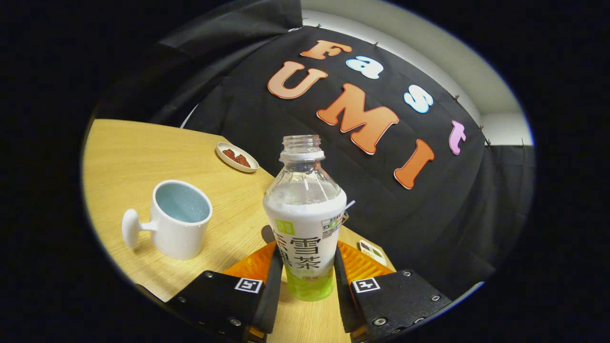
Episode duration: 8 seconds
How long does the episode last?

The episode lasts 8 seconds.

is the point at (x=278, y=215) closer than 20 cm to the camera
(yes/no)

Yes

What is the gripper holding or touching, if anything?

The gripper is holding a clear plastic bottle with a label and some green at the bottom.

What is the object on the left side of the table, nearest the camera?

A white mug

How far is the point at (x=396, y=134) from where the picture was taken? Tell me briefly.

66.3 cm from the camera.

From this vantage point, how far off is the spot at (x=362, y=264)? Tell me briefly.

Approximately 9.6 cm.

Is the point at (x=267, y=254) at a shallower depth than the small white dish at (x=237, y=156)? (yes/no)

Yes

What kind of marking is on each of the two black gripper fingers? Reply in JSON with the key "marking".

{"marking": "black and white square fiducial tag"}

